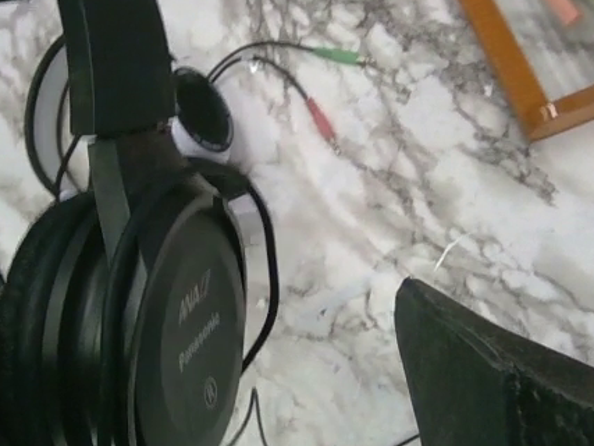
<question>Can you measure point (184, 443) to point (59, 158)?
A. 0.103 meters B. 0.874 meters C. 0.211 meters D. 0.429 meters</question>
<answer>D</answer>
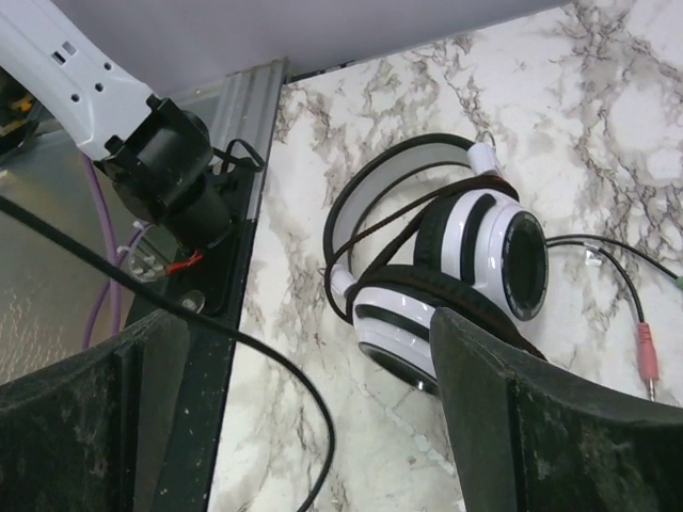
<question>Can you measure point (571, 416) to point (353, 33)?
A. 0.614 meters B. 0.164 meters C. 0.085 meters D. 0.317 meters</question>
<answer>A</answer>
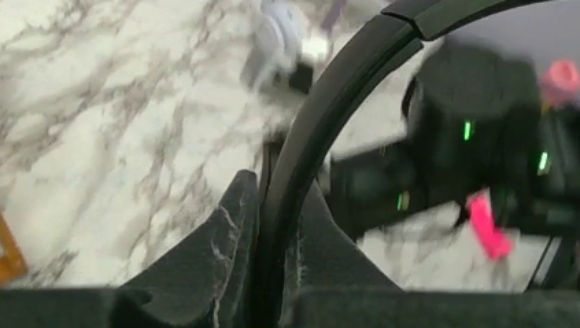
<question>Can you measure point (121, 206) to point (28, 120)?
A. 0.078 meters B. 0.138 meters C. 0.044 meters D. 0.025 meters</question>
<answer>B</answer>
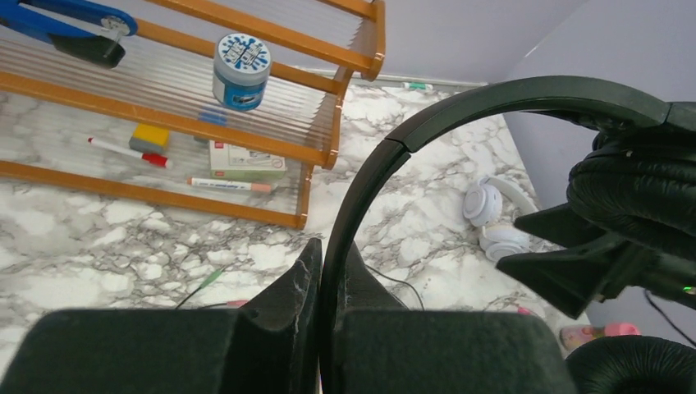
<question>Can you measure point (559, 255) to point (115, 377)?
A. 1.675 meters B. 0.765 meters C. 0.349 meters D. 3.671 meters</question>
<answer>C</answer>
